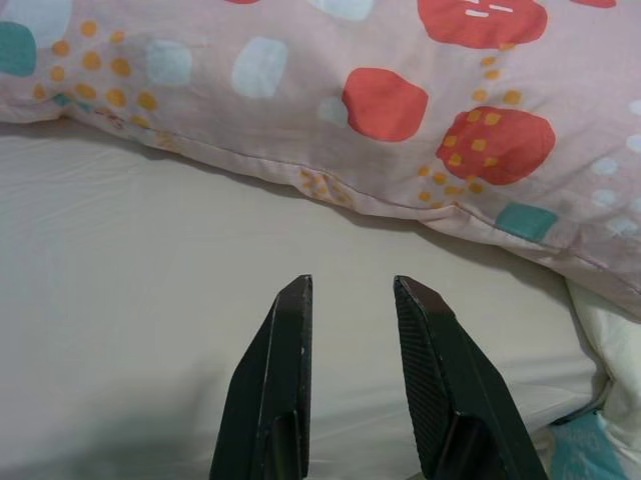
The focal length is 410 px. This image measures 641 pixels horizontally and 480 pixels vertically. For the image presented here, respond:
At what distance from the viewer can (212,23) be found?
0.29 m

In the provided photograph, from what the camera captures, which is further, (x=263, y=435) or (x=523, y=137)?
(x=523, y=137)

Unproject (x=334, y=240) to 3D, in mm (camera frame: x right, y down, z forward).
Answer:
(14, 4, 348)

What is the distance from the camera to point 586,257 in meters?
0.30

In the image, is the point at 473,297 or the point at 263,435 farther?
the point at 473,297

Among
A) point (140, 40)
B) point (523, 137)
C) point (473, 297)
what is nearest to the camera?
point (523, 137)

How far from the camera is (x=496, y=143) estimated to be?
278mm

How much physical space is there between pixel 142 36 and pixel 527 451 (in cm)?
34.3

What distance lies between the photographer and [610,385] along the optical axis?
0.33 meters

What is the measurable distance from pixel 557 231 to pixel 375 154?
14.6 cm

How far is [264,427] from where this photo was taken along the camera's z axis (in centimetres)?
6.5

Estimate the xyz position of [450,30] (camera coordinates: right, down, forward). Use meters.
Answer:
(0.096, -0.149, 0.290)

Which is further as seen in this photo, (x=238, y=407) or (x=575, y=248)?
(x=575, y=248)

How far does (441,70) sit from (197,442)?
30.9cm

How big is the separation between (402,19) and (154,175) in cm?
24.8

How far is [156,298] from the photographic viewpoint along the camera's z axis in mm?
317

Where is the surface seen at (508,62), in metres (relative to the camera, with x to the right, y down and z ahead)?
(0.132, -0.121, 0.278)

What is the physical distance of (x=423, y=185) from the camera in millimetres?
306

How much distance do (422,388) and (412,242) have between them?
0.28 metres

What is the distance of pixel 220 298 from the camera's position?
12.57 inches

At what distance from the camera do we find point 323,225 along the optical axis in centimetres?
35.3

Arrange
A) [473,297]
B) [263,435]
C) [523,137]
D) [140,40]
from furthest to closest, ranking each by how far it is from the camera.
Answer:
1. [473,297]
2. [140,40]
3. [523,137]
4. [263,435]

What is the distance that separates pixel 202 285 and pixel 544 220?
10.44 inches
